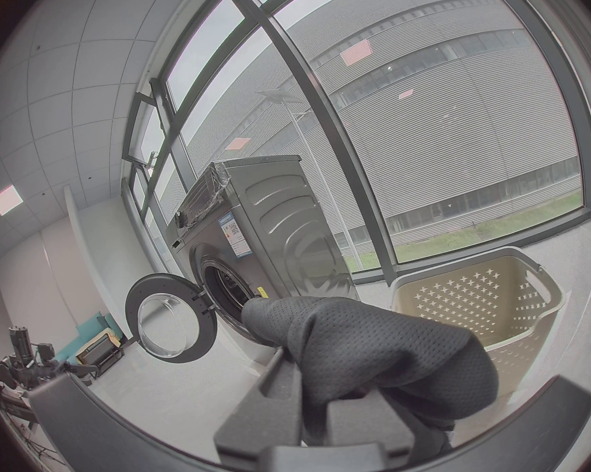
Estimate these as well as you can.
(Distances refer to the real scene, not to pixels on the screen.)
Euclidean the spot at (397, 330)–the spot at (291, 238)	46.2 centimeters
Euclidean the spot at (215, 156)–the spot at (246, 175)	129.0 centimeters
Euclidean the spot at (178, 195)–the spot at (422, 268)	262.0 centimeters
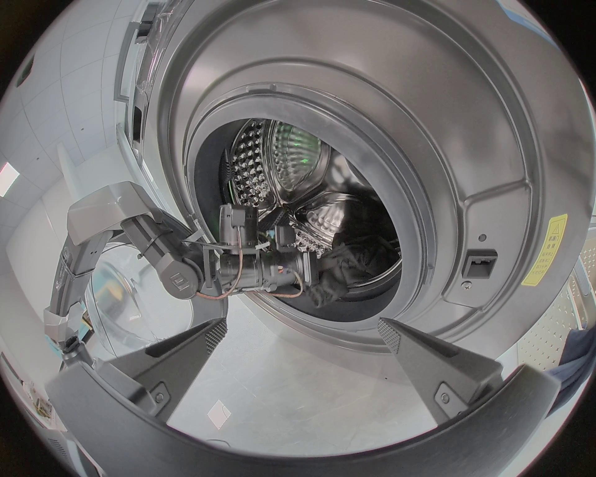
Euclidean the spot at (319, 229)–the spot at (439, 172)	44.7 centimeters
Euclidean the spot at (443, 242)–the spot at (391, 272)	13.7 centimeters
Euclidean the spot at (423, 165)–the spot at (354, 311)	20.7 centimeters
